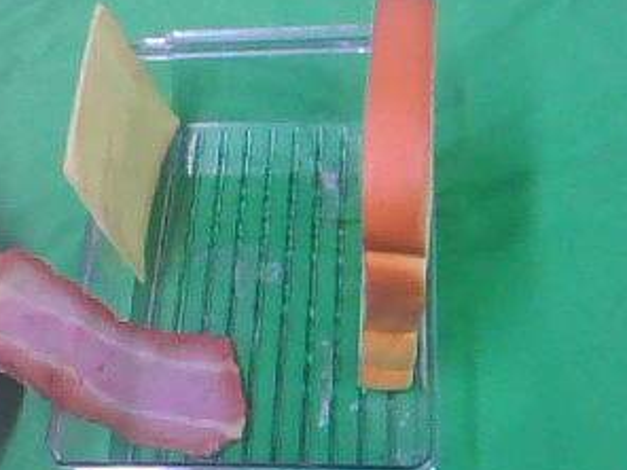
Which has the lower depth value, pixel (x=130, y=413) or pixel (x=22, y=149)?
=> pixel (x=130, y=413)
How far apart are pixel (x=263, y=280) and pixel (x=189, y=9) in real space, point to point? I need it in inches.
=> 6.0
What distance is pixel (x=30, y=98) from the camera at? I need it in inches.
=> 19.2
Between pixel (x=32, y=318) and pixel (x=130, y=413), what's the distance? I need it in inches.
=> 2.1
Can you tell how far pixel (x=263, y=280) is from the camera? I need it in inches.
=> 16.9
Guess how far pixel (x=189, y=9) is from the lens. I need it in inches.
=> 20.0
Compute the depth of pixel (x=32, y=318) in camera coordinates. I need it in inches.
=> 13.9
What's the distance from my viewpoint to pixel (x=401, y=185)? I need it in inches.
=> 12.3
